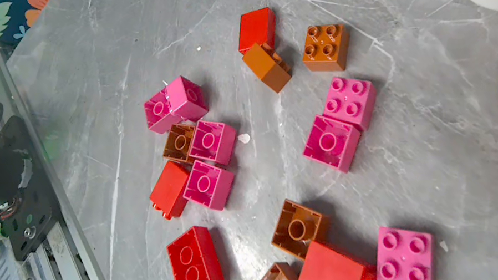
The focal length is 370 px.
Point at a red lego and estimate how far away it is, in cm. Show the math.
Position in the image: (192, 255)
Opposite edges: (173, 272), (218, 259)
Size in the image = sqrt((218 - 173)**2 + (272 - 259)**2) = 47 px
True size ~ 4.0 cm
Distance from the camera = focal length * true size / size in the image = 370 * 4.0 / 47 = 31.5 cm
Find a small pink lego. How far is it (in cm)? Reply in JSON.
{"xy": [403, 260], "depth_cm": 23.0}
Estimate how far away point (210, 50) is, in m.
0.40
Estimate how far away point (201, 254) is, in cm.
29.7
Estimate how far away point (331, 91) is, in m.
0.29
